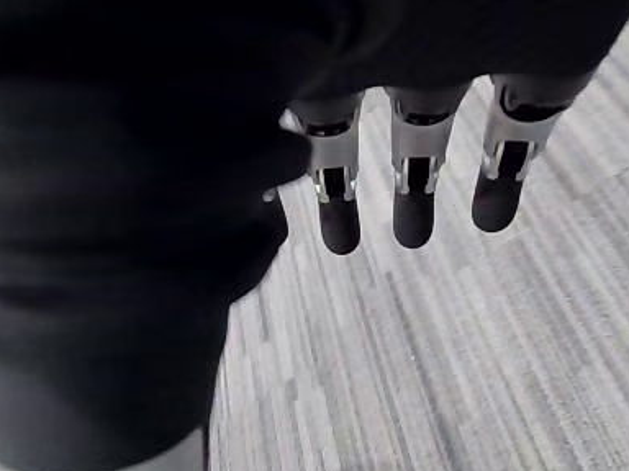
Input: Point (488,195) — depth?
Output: 16.5 cm
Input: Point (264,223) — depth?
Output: 6.7 cm
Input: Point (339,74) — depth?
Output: 8.7 cm
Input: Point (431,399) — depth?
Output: 67.8 cm
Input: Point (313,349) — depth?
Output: 84.7 cm
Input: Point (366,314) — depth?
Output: 81.3 cm
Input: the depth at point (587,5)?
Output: 7.9 cm
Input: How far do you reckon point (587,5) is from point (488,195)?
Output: 9.0 cm
